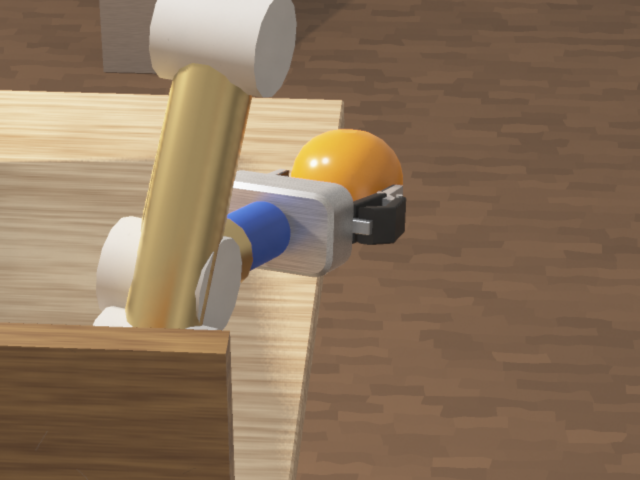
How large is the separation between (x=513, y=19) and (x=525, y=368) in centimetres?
111.3

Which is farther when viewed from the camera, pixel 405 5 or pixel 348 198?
pixel 405 5

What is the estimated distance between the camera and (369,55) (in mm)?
4269

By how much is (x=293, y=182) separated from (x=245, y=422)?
217mm

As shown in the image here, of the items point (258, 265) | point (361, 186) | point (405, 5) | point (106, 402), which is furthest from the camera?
point (405, 5)

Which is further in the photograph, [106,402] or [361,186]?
[361,186]

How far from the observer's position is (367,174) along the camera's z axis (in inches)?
68.83

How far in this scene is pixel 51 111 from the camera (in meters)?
2.211

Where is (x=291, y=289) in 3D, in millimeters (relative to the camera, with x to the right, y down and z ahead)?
(-23, 40, 1952)

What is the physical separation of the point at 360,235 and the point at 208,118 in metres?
0.230

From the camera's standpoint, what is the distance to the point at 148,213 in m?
1.506

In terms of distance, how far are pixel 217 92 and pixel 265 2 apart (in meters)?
0.063

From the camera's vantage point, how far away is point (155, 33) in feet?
4.908

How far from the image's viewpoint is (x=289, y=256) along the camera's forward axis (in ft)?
5.452

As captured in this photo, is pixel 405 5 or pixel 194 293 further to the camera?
pixel 405 5

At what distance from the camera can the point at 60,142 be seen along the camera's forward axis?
2161 mm

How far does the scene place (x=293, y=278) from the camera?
6.449 feet

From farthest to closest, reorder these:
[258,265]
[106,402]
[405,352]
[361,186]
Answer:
1. [405,352]
2. [361,186]
3. [258,265]
4. [106,402]

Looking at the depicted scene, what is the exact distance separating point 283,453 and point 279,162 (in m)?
0.428

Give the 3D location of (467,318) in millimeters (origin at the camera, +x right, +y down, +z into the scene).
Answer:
(216, 115, 3550)

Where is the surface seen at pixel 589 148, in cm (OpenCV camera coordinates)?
(44.3, -15.0, 397.9)

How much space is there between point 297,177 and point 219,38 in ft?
0.986

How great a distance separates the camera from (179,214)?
149.1 centimetres
